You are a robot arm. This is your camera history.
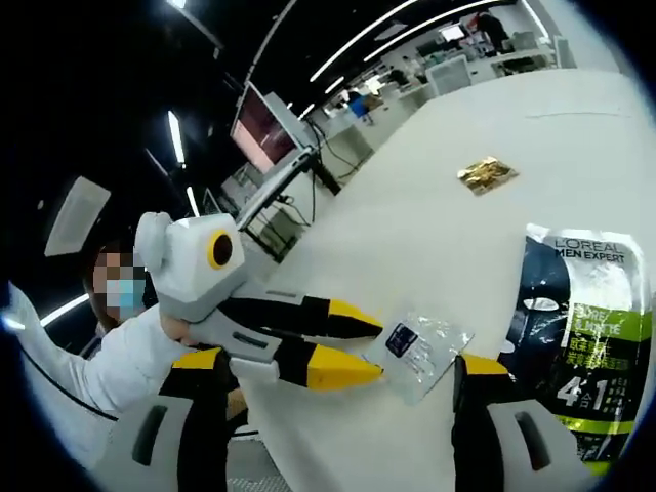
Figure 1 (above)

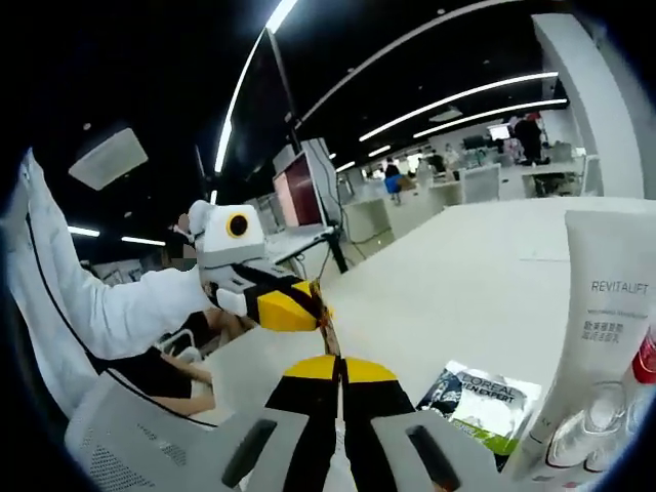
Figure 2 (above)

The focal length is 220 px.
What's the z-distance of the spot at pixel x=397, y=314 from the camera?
About 354 mm from the camera.

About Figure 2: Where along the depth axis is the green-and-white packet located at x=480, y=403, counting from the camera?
Close to 137 mm.

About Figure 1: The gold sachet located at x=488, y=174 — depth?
The depth is 201 mm.

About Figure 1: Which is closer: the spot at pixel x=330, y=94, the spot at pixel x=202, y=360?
Pretty sure it's the spot at pixel x=202, y=360.

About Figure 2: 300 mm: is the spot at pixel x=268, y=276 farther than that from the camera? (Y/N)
N.

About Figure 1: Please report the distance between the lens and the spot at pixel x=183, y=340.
134 mm from the camera.

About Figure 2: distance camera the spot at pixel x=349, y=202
Roughly 3983 mm.

